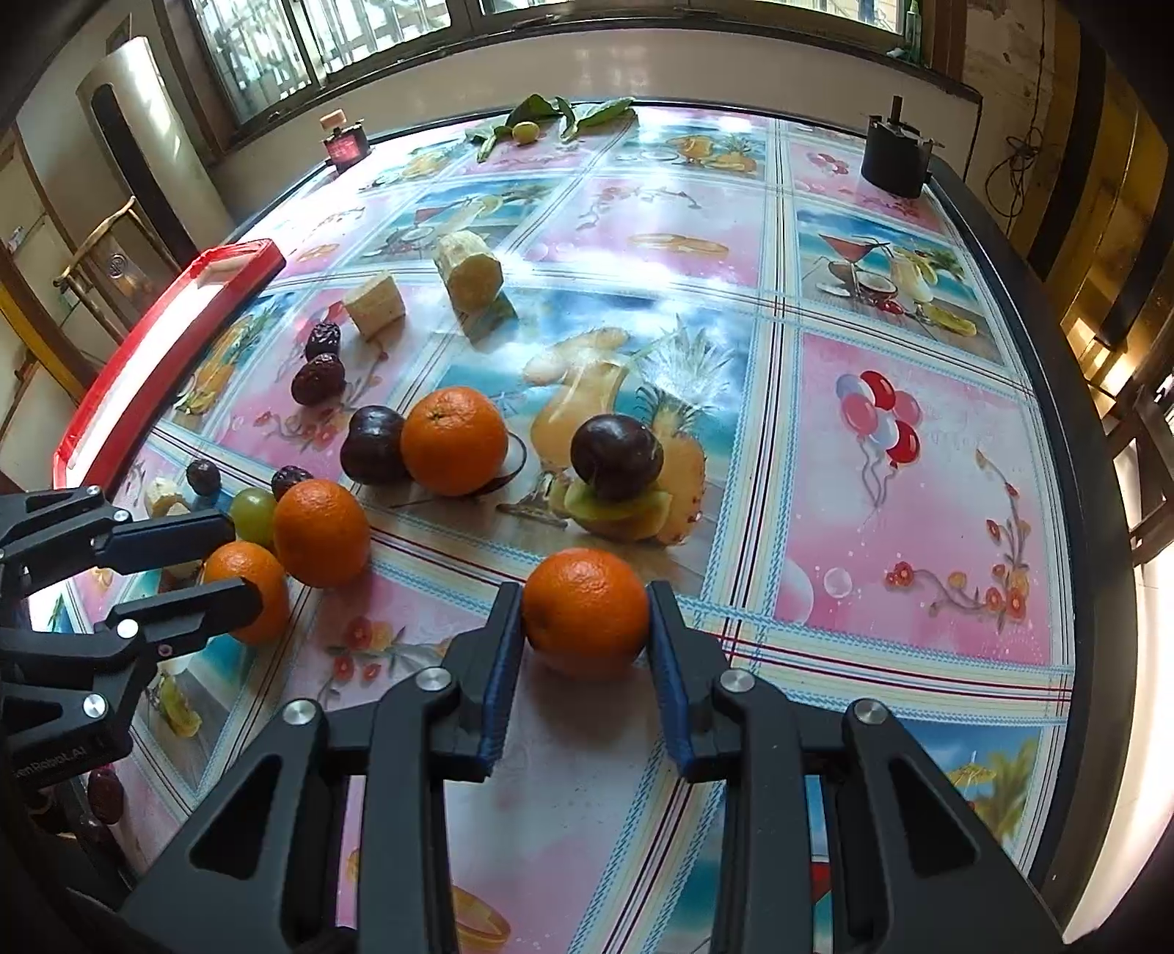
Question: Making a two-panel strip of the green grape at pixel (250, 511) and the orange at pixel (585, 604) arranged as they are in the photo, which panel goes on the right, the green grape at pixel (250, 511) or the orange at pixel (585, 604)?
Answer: the orange

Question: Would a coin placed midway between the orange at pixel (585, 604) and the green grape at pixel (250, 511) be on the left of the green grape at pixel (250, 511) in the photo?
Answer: no

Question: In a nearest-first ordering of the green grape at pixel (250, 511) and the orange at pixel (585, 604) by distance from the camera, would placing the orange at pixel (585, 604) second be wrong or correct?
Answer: wrong

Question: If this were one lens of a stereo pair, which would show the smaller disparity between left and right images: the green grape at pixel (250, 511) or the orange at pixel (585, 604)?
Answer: the green grape

